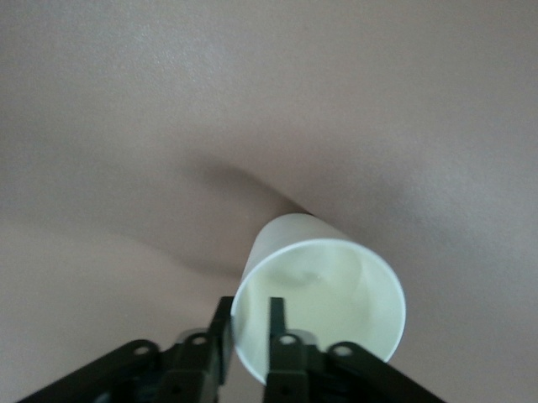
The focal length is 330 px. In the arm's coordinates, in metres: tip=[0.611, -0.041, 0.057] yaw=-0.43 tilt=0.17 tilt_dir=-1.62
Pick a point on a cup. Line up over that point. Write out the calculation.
Cup: pixel (342, 293)
Where the gripper would land: (251, 328)
Error right in the image ≈ 0.056 m
Error up in the image ≈ -0.002 m
Image right, in the arm's axes = (cos(yaw), sin(yaw)) = (cos(-0.43), sin(-0.43)) = (0.909, -0.417)
Image up, in the arm's axes = (-sin(yaw), cos(yaw)) = (0.417, 0.909)
Move = error right × image right + error up × image up = 0.056 × (0.909, -0.417) + (-0.002) × (0.417, 0.909) = (0.050, -0.025) m
New position = tip + move = (0.611, -0.041) + (0.050, -0.025) = (0.661, -0.066) m
Distance to move = √(0.050² + (-0.025)²) = 0.056 m
Lined up already (within 0.02 m)? 0.056 ≥ 0.02, so no
